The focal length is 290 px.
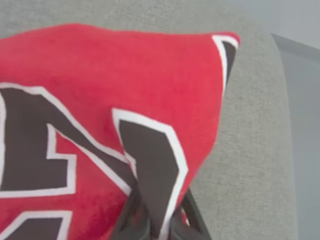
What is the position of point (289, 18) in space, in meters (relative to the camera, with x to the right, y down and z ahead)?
(0.336, -0.263, 0.766)

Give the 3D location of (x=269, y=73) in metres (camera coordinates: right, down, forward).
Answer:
(0.126, -0.053, 0.337)

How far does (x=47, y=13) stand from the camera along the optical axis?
0.251 meters

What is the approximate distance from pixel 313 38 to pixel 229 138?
700 millimetres

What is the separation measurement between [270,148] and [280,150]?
0.042ft

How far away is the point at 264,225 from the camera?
0.809 feet

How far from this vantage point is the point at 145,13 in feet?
0.964

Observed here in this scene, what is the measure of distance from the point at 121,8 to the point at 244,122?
0.165 meters

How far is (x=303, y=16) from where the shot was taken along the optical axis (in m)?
0.756

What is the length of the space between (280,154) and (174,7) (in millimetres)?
189

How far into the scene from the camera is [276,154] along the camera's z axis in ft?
0.959

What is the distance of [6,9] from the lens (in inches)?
9.41

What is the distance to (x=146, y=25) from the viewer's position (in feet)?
0.947

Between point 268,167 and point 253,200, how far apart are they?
4.0 centimetres

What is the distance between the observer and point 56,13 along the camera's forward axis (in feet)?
0.836

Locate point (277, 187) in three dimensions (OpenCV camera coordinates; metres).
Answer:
(0.112, 0.065, 0.275)

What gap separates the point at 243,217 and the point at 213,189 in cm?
3.5

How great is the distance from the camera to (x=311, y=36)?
2.672ft
